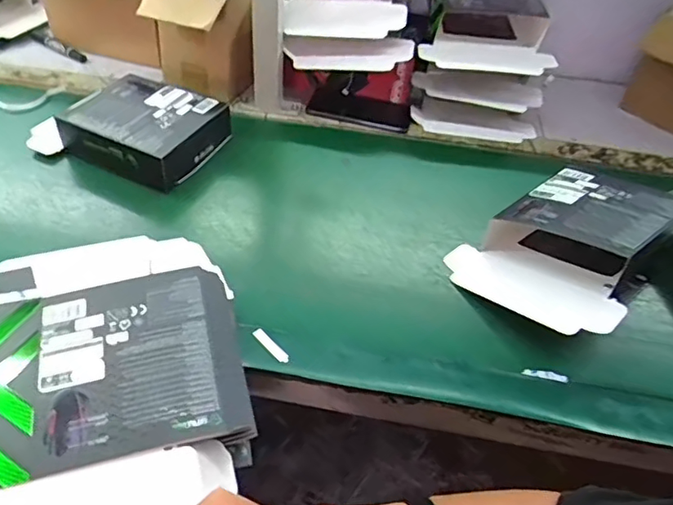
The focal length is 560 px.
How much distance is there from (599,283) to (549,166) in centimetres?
30.2

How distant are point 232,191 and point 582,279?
0.462 meters

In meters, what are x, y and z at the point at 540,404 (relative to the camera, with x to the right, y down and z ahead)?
(0.194, 0.145, 0.547)

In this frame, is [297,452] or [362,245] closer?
[362,245]

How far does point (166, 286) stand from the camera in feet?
1.792

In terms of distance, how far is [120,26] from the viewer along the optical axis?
3.018 ft

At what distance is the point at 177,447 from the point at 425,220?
0.444 meters

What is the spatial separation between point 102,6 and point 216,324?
2.139 ft

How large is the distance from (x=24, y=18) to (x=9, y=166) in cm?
52.5

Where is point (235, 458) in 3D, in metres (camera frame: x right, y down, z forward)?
(-0.090, 0.183, 0.497)

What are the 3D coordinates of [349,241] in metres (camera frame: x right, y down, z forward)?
(0.017, -0.014, 0.719)

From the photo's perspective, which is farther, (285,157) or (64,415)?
(285,157)

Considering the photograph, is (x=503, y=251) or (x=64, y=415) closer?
(x=64, y=415)

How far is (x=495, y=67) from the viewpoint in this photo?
83.7cm

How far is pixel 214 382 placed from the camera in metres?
0.483

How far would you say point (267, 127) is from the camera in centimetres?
86.7

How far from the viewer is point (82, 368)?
487 mm

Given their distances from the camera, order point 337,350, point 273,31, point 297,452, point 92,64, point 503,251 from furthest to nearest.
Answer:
point 297,452, point 92,64, point 273,31, point 503,251, point 337,350

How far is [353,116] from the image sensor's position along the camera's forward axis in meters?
0.932

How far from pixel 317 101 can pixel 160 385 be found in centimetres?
61.7

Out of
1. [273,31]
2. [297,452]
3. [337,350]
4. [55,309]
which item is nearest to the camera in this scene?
[55,309]

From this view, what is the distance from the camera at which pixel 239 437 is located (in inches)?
19.62

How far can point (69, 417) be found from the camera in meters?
0.456
